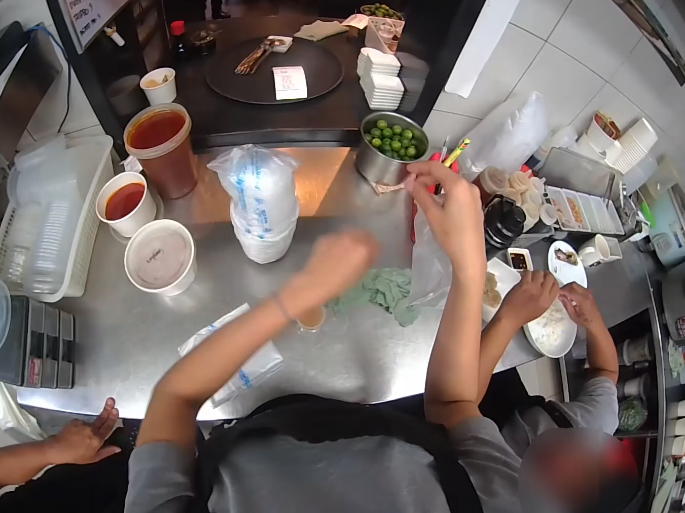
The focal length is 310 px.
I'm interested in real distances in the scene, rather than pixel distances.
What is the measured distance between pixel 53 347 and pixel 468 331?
69.8 centimetres

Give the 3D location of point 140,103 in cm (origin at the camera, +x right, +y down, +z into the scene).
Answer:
(-52.0, -41.6, 62.0)

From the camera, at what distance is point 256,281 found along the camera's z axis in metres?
0.607

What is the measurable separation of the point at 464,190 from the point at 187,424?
380 millimetres

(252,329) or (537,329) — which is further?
(537,329)

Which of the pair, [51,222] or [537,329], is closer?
[51,222]

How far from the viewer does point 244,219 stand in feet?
1.397

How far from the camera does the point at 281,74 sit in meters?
0.724

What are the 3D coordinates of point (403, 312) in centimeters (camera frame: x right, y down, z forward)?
(12.1, 11.0, 59.9)

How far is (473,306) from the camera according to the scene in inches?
12.16

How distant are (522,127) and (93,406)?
107.1cm

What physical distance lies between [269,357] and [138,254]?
306mm

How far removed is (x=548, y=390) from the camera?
1448mm

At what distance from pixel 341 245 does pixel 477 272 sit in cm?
17.2

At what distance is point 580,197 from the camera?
79.8 centimetres

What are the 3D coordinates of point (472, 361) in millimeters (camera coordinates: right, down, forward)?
(161, 126, 342)

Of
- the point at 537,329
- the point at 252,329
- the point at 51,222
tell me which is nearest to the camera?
the point at 252,329

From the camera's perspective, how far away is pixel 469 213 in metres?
0.291

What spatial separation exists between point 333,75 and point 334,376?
79.7 cm

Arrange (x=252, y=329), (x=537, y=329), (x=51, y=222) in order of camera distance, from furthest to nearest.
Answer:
(x=537, y=329) → (x=51, y=222) → (x=252, y=329)

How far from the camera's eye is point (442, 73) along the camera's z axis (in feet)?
1.910

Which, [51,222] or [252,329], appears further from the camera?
[51,222]

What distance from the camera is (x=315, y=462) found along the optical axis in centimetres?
20.6
